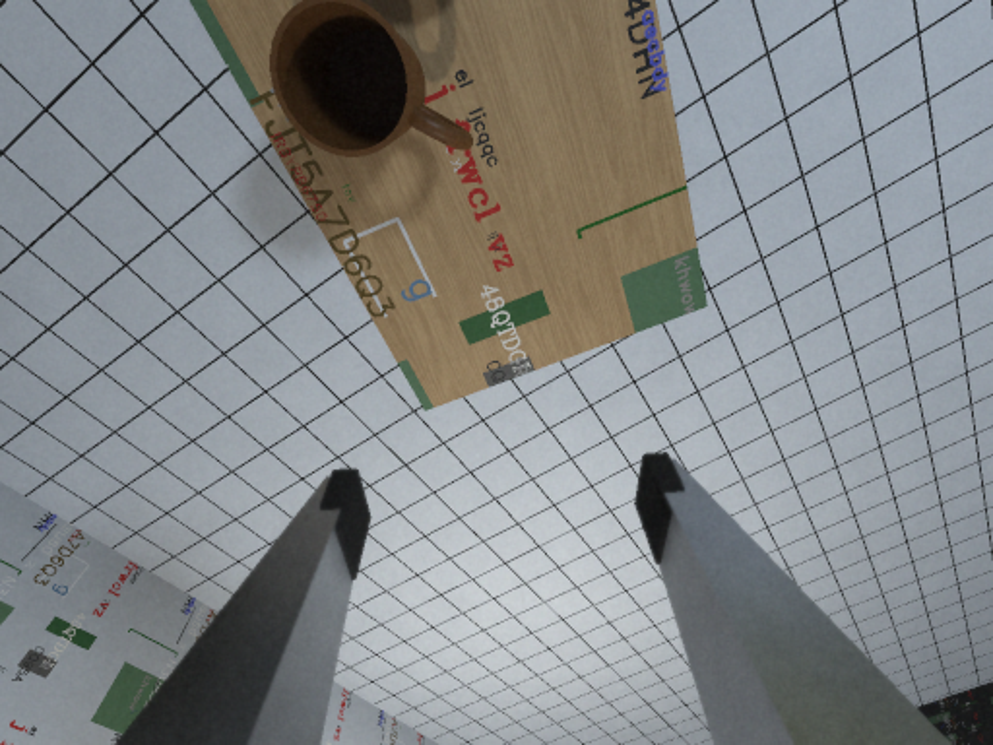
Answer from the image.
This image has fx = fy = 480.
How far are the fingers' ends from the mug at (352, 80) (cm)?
Measured from the fingertips, the mug at (352, 80) is 31.0 centimetres away.
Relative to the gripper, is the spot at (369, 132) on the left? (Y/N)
Y
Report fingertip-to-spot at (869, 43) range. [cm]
The spot at (869, 43) sits 41.8 centimetres from the gripper's fingertips.
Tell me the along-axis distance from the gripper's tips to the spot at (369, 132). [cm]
The remaining forward travel before the fingers are even with the spot at (369, 132) is 28.6 centimetres.
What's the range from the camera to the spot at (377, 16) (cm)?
From the viewpoint of this photo, the spot at (377, 16) is 21.6 centimetres away.
